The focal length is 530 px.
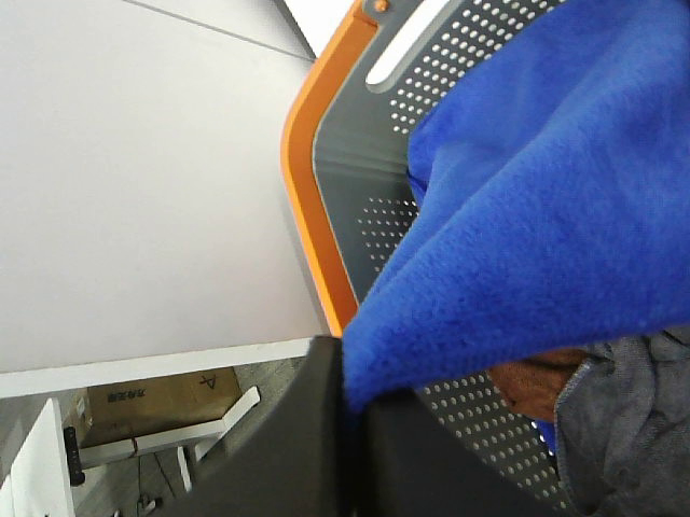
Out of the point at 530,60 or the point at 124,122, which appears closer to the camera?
the point at 530,60

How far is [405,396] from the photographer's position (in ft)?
0.294

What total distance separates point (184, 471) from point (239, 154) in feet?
7.224

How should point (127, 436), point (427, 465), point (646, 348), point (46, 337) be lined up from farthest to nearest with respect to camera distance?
point (127, 436) > point (646, 348) > point (46, 337) > point (427, 465)

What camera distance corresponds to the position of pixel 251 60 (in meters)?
0.607

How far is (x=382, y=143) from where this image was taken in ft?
1.454

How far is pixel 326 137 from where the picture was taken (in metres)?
0.412

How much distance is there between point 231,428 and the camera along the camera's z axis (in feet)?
6.928

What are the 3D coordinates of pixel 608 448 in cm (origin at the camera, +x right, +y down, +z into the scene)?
(16.2, 13.1, 32.8)

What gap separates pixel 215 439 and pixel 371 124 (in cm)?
209.7

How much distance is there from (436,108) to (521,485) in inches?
10.63

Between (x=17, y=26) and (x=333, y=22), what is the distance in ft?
1.095

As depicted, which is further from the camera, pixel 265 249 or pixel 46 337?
pixel 265 249

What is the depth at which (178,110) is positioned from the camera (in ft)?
1.553

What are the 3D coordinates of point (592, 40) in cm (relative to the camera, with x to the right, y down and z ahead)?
(15.2, -11.9, 32.7)

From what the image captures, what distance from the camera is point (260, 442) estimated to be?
0.076 meters

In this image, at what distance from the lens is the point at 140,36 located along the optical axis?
0.512m
